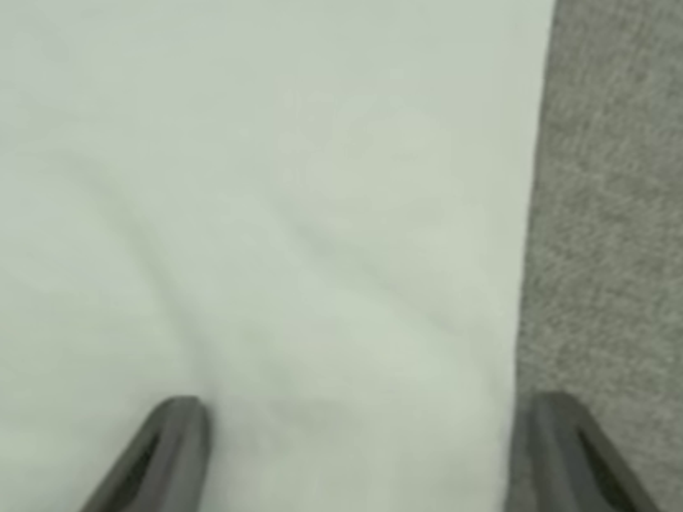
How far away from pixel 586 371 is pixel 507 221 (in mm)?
21

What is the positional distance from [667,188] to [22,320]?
0.273 ft

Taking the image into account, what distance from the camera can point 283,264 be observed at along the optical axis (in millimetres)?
101

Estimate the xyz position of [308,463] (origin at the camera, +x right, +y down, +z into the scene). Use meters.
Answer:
(-0.004, 0.024, 0.093)

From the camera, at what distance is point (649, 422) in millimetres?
97

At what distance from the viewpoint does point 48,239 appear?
10.0 cm

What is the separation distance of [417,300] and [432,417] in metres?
0.015

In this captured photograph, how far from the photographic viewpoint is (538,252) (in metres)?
0.104

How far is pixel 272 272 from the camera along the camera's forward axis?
101 millimetres

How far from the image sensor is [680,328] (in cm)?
10.2

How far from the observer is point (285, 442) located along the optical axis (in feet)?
0.309

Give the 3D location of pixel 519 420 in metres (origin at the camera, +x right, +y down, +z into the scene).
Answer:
(0.022, 0.020, 0.097)

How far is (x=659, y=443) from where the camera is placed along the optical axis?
9.6 cm

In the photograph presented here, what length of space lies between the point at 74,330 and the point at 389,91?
49 millimetres

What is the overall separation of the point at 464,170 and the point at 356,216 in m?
0.015

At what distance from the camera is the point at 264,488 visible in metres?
0.092

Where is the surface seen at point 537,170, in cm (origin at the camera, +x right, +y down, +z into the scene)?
(2.6, -1.1, 10.8)

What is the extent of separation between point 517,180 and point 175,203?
0.142 ft
